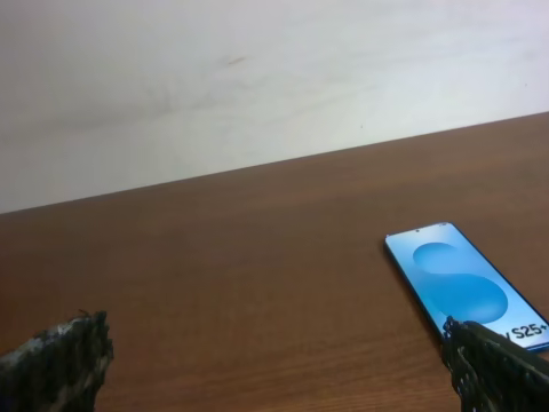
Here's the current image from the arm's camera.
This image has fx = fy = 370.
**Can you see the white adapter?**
No

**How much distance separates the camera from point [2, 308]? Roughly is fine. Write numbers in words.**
Forty-two centimetres

